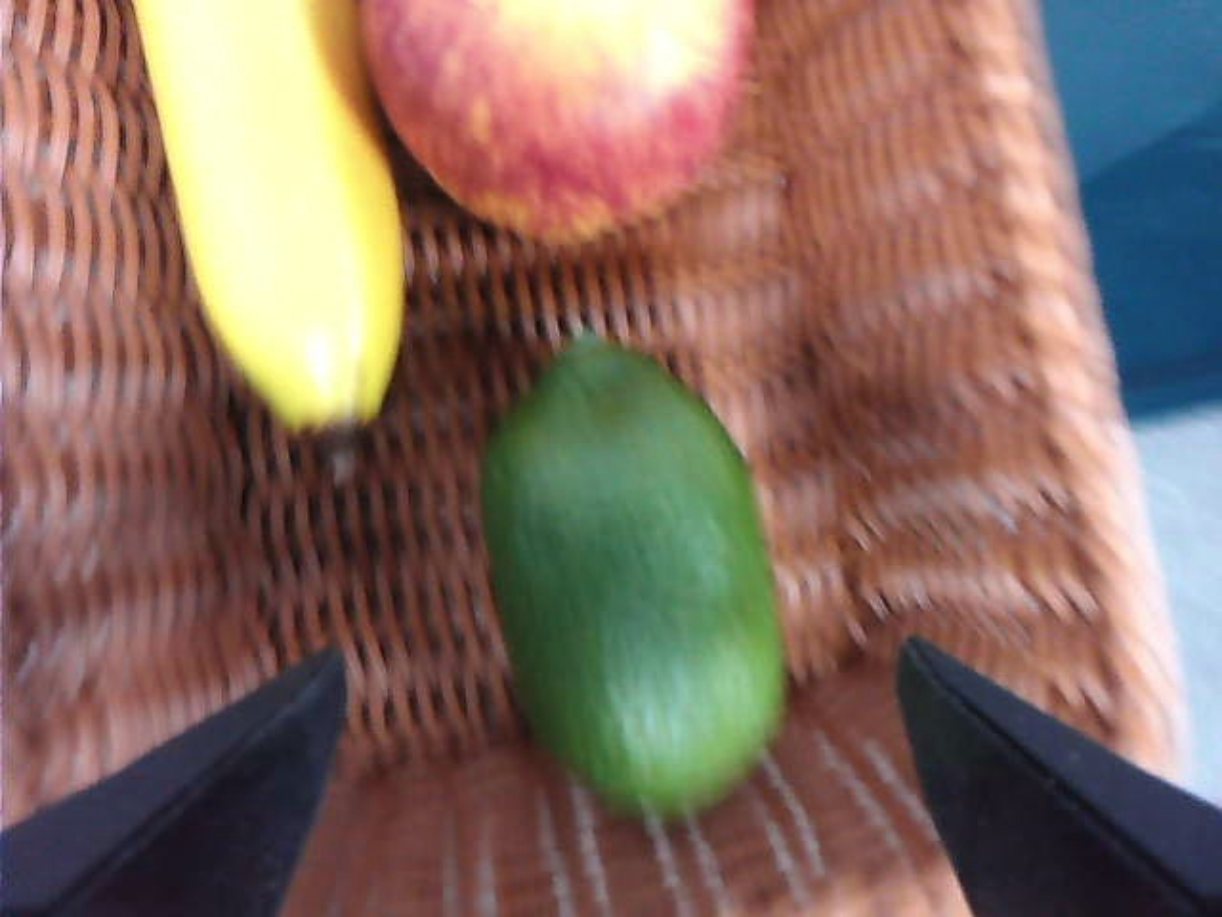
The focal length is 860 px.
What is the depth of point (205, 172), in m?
0.15
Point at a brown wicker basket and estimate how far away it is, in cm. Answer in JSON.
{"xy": [917, 383], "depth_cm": 17.8}
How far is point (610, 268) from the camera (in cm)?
20.1
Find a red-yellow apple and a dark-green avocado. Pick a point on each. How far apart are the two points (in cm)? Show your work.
Red-yellow apple: pixel (556, 98), depth ≈ 14.0 cm
Dark-green avocado: pixel (631, 575), depth ≈ 14.3 cm
Difference across the image ≈ 7.8 cm
Depth difference = 14.3 - 14.0 = 0.3 cm
Distance = √(difference across the image² + depth difference²) = √(7.8² + 0.3²) = 7.8 cm
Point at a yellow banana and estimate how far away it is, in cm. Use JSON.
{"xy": [270, 191], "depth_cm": 15.3}
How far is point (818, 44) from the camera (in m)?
0.19
